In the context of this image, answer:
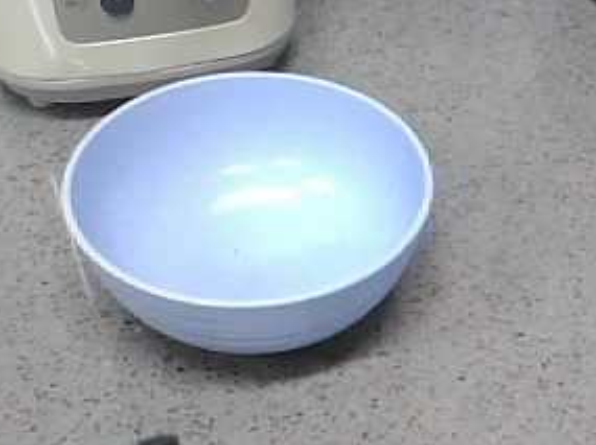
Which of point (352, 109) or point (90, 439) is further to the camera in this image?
point (352, 109)

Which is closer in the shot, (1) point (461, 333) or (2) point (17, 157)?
(1) point (461, 333)

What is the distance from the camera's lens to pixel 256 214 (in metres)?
0.437

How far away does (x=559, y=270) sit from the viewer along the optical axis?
42.3 centimetres

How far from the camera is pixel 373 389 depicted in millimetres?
381

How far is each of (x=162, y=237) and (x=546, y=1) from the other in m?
0.285

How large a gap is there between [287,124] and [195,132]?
38 mm

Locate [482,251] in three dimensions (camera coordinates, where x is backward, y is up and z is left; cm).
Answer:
(-43.4, -1.2, -7.8)

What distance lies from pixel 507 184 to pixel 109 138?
175mm

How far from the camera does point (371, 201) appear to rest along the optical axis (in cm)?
42.0

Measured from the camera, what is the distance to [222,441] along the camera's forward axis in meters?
0.366

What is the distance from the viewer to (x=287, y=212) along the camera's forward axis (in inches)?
17.17

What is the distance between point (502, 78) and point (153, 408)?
25.8cm

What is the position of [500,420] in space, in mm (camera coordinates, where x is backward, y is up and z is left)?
(-367, -72, -73)

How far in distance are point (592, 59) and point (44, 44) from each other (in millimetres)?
272

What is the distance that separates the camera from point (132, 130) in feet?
1.381

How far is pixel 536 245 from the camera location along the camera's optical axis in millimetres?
434

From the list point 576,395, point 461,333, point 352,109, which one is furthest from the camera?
point 352,109

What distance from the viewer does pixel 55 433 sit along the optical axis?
0.372 m

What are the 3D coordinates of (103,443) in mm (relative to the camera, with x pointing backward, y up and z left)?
(-368, -78, 67)

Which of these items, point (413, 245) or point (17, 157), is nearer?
point (413, 245)

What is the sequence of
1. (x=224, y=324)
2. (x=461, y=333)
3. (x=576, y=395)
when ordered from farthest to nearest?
(x=461, y=333) → (x=576, y=395) → (x=224, y=324)

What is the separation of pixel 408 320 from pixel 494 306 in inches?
1.42
